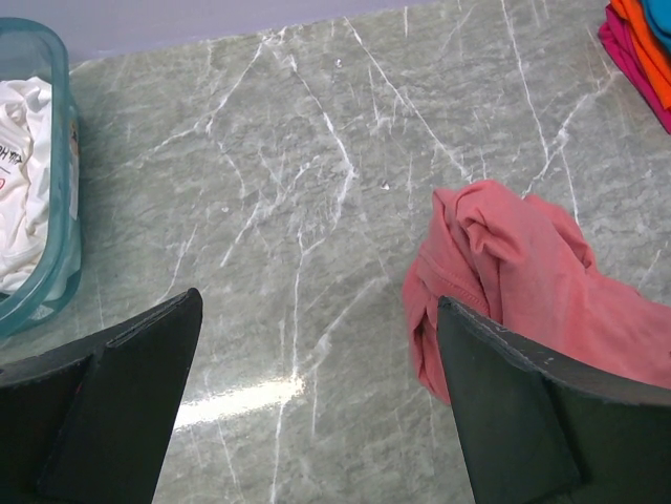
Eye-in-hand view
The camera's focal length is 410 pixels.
depth margin the spot at 411,386 over the spot at 557,482 (cm): 30.0
the spot at 454,294 z-depth (cm): 30.5
spatial distance the spot at 454,294 to the spot at 105,319 (cm): 32.4
measured distance the spot at 139,431 to the spot at 240,221 (cm): 34.8
